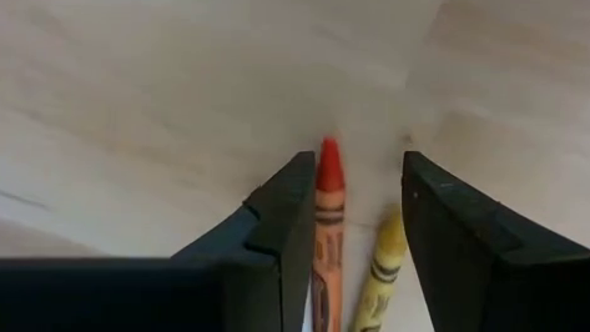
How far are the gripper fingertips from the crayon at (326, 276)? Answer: about 3.7 cm
